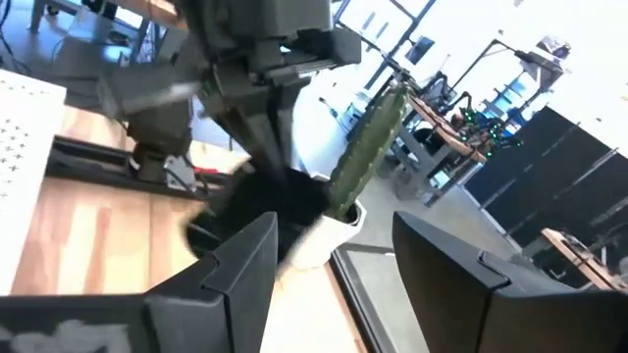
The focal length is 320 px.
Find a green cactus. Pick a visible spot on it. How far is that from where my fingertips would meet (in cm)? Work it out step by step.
Where the fingertips would meet: at (342, 228), depth ≈ 10.9 cm
Green cactus: at (378, 126), depth ≈ 50.7 cm
Forward = object depth - fingertip depth = 50.7 - 10.9 = 39.8 cm
Right of the fingertips ≈ 9.5 cm
Down from the fingertips ≈ -9.4 cm
Straight-line distance = √(forward² + right² + down²) = √(39.8² + 9.5² + (-9.4)²) = 42.0 cm
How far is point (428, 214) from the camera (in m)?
3.580
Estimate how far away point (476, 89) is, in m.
4.224
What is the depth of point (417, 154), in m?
3.464
